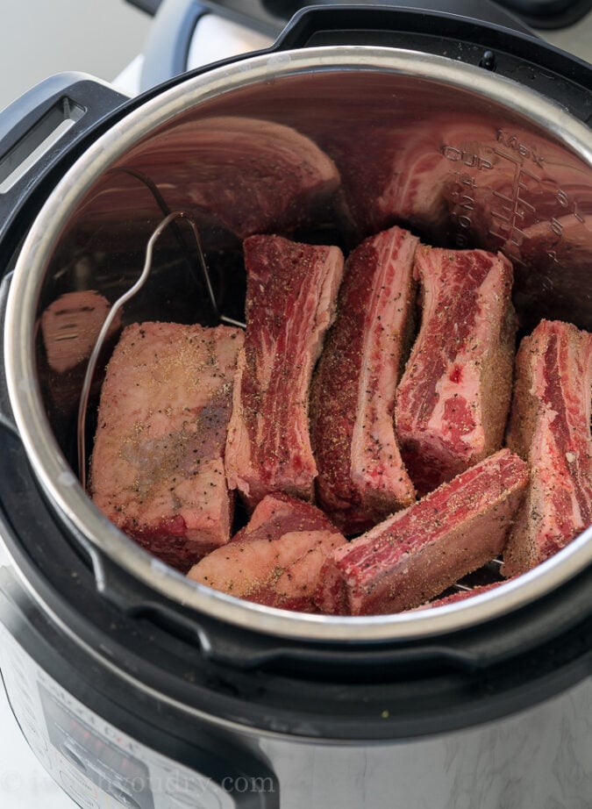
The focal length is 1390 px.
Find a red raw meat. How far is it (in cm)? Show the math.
Location: (366, 385)
Endpoints: (350, 533), (384, 232)
Size in pixels = √((384 − 350)² + (533 − 232)²) = 303 px
Physical size ≈ 11.8 cm
Distance from the camera = focal length × physical size / size in pixels = 1390 × 11.8 / 303 = 54.1 cm
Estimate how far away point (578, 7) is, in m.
0.616
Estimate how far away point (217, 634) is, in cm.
41.0
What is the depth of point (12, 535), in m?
0.432
